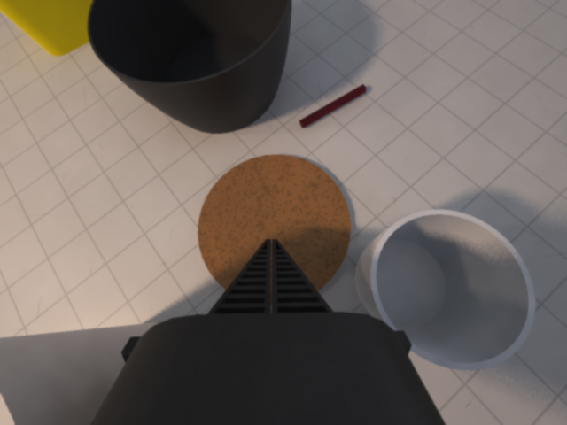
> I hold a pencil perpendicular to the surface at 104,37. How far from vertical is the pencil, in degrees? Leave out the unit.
85
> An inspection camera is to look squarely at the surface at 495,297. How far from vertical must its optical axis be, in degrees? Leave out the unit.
87
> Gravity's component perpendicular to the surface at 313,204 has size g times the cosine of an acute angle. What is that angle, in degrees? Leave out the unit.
0
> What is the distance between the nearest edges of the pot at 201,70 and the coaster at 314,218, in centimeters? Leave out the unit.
2.6
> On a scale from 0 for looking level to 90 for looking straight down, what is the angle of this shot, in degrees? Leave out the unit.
74
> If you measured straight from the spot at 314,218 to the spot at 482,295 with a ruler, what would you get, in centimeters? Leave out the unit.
9.3
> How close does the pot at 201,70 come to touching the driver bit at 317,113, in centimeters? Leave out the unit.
2.5
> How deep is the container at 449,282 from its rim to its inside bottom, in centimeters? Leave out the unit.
4.8
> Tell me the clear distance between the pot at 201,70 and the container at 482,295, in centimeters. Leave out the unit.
10.6
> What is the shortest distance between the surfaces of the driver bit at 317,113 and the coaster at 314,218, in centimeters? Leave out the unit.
2.5
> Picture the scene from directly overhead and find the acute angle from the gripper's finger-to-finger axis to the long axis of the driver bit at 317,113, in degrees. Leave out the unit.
30
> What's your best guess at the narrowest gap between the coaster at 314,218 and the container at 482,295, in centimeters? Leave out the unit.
0.8
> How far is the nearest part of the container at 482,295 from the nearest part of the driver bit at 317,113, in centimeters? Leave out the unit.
9.4
